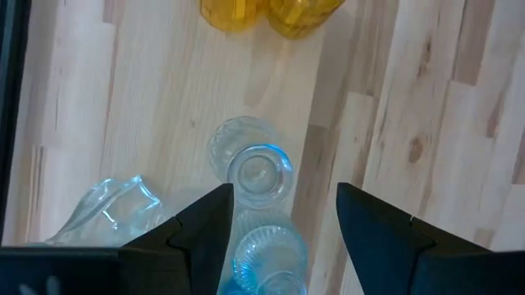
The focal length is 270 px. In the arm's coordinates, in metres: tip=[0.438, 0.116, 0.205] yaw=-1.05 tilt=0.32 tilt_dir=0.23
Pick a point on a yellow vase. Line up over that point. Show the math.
Yellow vase: at (232, 15)
Spot straight below the gripper: (256, 158)
Gap right in the picture ≈ -0.026 m
Gap up in the picture ≈ 0.133 m
Picture right, in the arm's axes = (cos(yaw), sin(yaw)) = (cos(-1.05), sin(-1.05)) = (0.498, -0.867)
Picture up, in the arm's axes = (-sin(yaw), cos(yaw)) = (0.867, 0.498)
Move = gap right × picture right + gap up × picture up = -0.026 × (0.498, -0.867) + 0.133 × (0.867, 0.498) = (0.102, 0.089) m
Target = tip + move = (0.438, 0.116) + (0.102, 0.089) = (0.540, 0.205) m
Distance to move = √(0.102² + 0.089²) = 0.135 m
Lined up before moving (within 0.02 m)? 0.135 ≥ 0.02, so no
